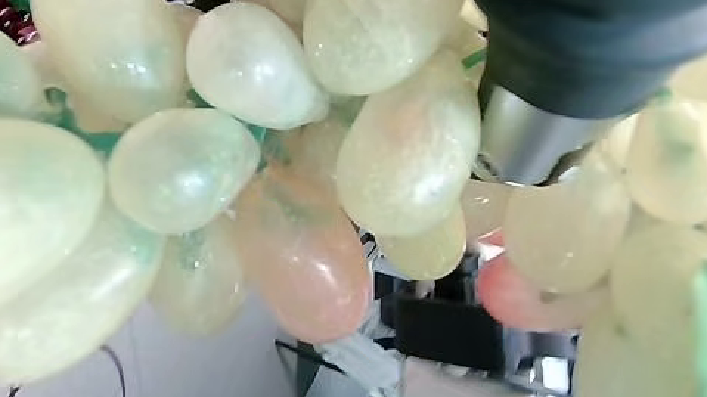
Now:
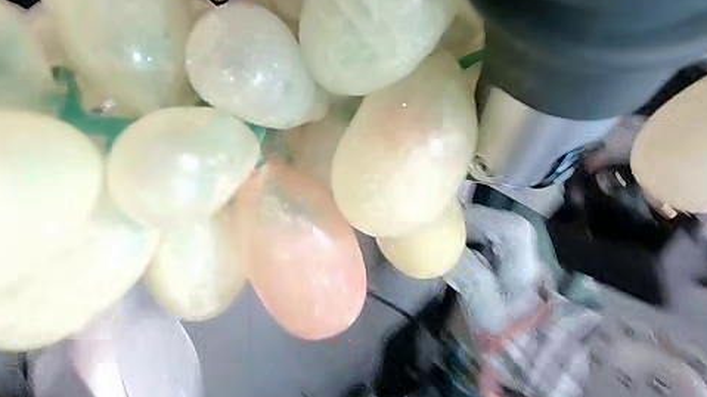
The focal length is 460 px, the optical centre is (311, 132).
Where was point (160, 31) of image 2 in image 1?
moved
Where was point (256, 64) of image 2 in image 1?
moved
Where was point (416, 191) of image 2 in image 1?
moved
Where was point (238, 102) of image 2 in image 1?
moved
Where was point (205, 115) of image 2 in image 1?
moved
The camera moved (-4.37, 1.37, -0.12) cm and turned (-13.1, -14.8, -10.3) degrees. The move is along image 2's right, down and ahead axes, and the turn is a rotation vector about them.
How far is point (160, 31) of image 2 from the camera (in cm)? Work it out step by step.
Match in image 1: it moved, so can't triangulate
Depth by eye: about 8.3 cm
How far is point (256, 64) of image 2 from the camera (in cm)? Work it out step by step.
Match in image 1: it moved, so can't triangulate
Depth by eye: about 7.8 cm
